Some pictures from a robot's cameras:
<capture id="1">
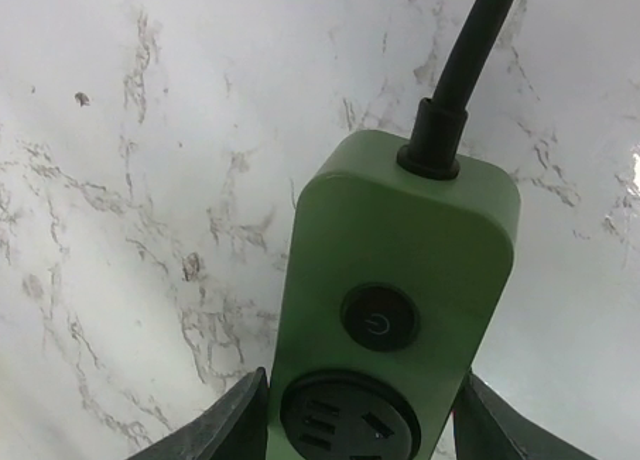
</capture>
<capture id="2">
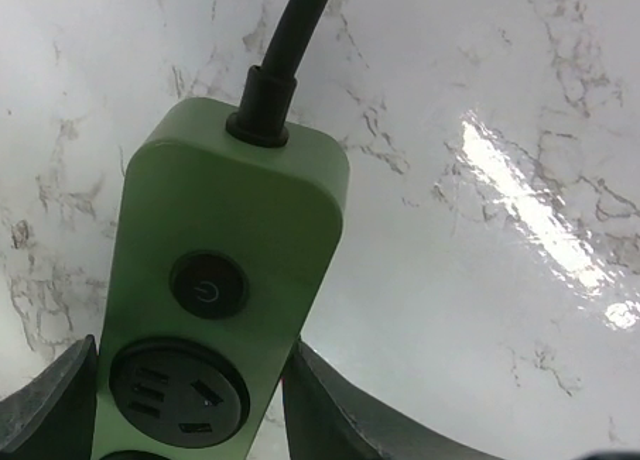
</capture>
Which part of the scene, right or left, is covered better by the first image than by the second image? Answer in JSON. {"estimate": "left"}
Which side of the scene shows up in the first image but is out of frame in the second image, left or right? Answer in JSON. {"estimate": "left"}
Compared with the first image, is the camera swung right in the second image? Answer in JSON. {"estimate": "yes"}
